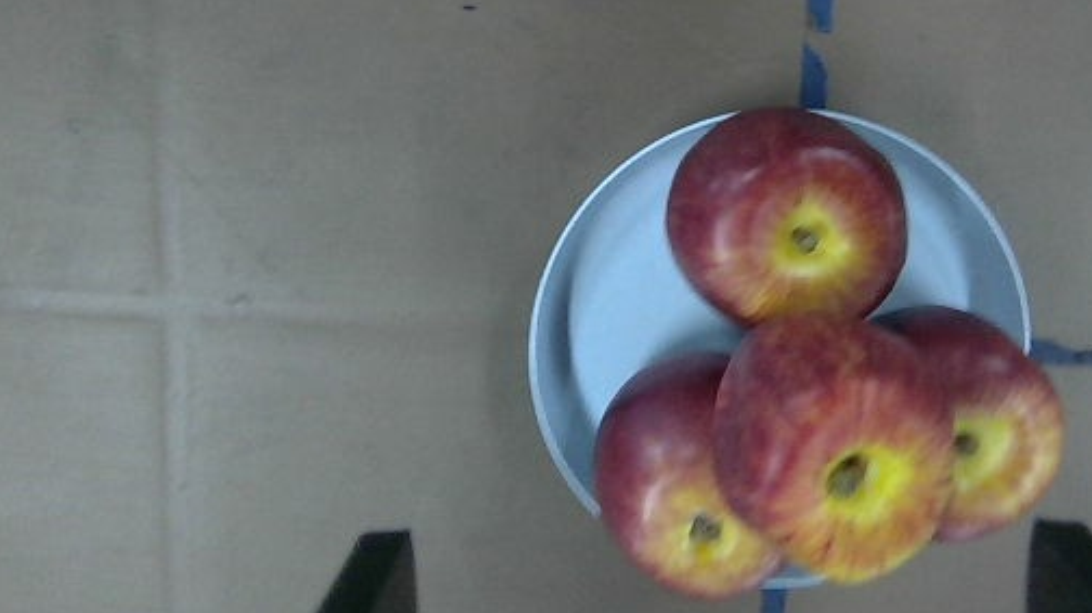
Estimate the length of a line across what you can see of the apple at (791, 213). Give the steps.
Actual size ≈ 7.4 cm
Endpoints: (666, 223), (903, 205)
Size in pixels = √((903 − 666)² + (223 − 205)²) = 238 px
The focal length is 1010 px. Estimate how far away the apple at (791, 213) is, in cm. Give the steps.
Depth = focal length × actual size ÷ size in pixels = 1010 × 7.4 ÷ 238 = 31.4 cm
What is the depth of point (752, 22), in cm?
36.7
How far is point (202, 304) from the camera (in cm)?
38.0
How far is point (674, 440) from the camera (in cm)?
32.6
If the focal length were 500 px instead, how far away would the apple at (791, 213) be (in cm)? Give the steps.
Depth = focal length × actual size ÷ size in pixels = 500 × 7.4 ÷ 238 = 15.5 cm
